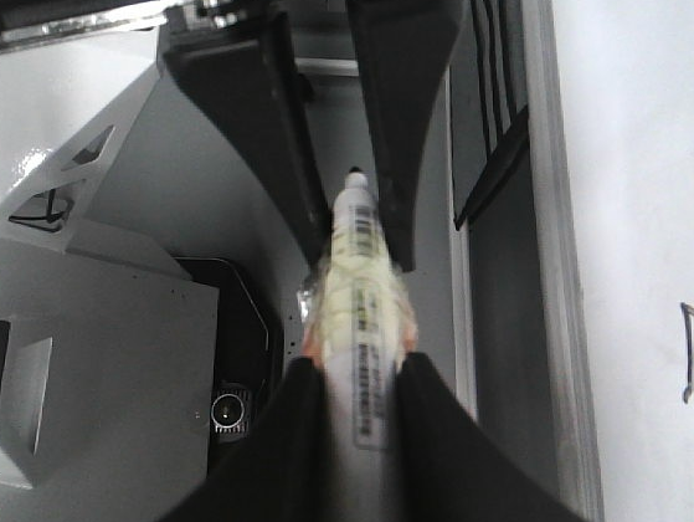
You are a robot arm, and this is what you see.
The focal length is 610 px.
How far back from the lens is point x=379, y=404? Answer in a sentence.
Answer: I'd estimate 0.103m.
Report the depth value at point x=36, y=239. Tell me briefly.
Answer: Roughly 0.560m from the viewpoint.
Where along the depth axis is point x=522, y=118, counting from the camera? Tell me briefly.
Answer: Depth: 0.480m.
